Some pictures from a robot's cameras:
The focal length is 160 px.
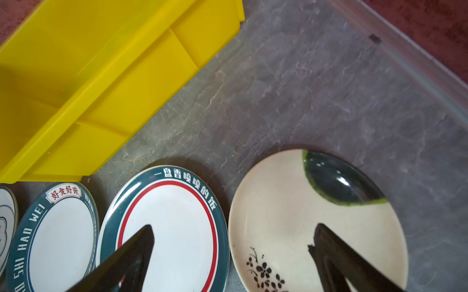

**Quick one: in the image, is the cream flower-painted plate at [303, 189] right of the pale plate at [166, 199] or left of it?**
right

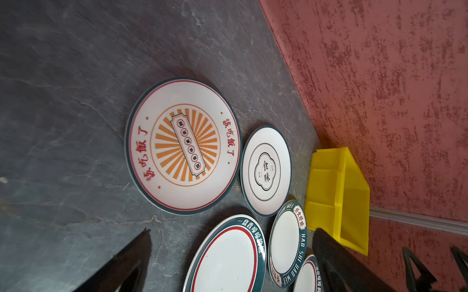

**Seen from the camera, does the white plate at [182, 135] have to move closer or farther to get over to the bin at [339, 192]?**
farther

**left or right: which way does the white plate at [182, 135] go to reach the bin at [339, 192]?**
right

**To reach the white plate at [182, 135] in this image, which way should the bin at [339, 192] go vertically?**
up

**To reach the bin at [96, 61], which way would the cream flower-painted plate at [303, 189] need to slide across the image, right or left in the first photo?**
left

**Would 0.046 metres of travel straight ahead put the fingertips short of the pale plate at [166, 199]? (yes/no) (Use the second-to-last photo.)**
yes

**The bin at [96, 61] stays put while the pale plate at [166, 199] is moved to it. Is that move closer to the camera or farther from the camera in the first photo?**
farther

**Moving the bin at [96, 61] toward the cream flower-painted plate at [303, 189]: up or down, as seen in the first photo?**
down

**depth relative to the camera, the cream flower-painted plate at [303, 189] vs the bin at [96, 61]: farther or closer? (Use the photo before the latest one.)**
closer

